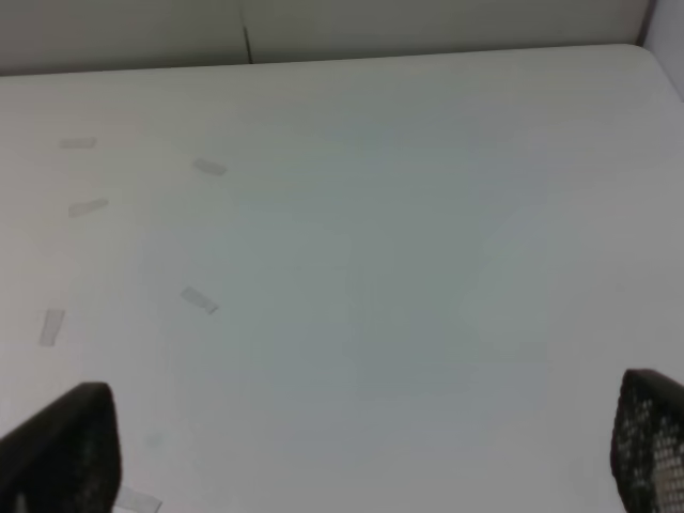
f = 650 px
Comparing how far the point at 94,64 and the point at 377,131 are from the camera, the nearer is the point at 377,131.
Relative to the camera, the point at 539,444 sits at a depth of 38.2 cm.
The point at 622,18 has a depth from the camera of 67.1 cm.
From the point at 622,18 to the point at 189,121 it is 44.8 cm.
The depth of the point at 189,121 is 60.3 cm.
